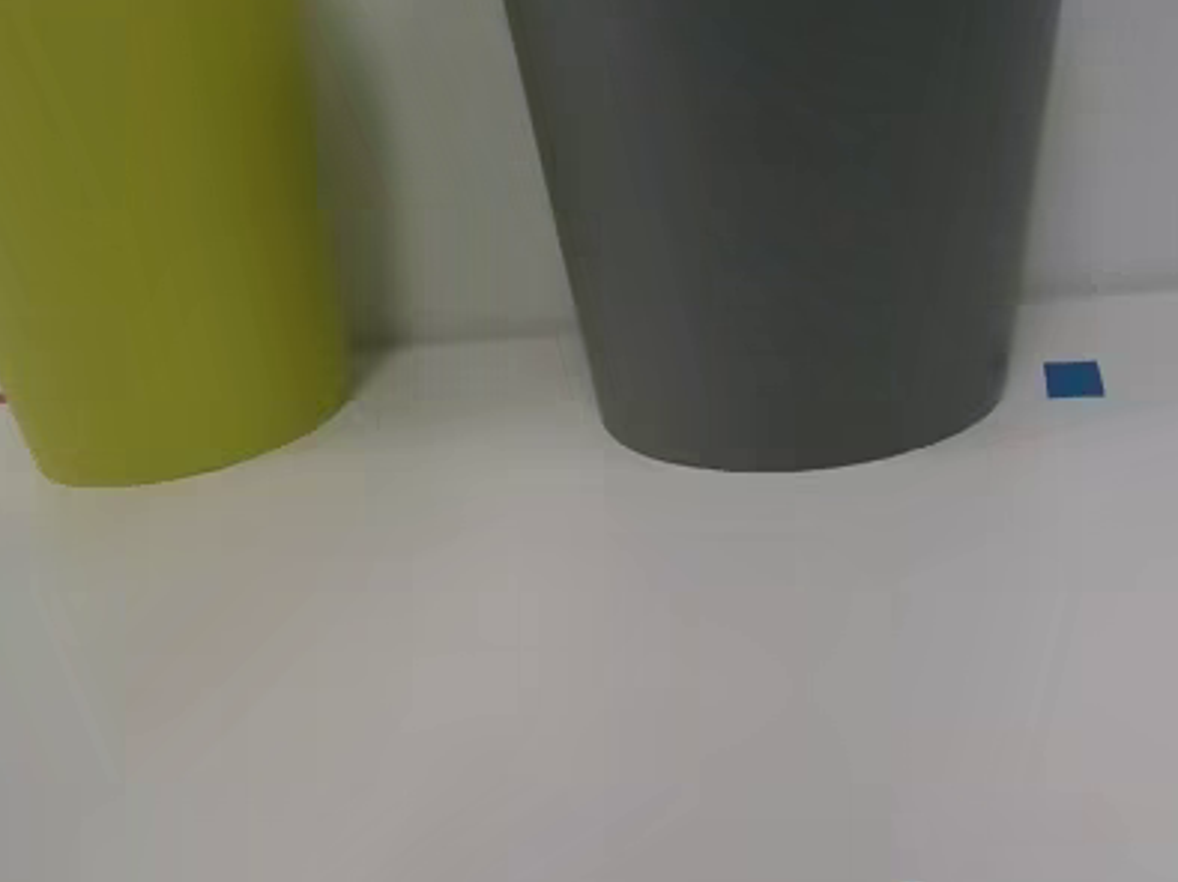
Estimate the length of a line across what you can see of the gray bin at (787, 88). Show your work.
True size ≈ 17.2 cm
Edges: (515, 53), (1053, 53)
Size in the image = 1053 − 515 = 538 px
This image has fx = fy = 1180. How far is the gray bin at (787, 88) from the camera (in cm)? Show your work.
Depth = focal length × true size ÷ size in the image = 1180 × 17.2 ÷ 538 = 37.7 cm
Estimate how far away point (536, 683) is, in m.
0.32
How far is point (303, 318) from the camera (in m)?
0.52
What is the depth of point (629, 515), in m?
0.40
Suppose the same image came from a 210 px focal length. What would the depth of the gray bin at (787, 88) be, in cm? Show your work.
Depth = focal length × true size ÷ size in the image = 210 × 17.2 ÷ 538 = 6.7 cm
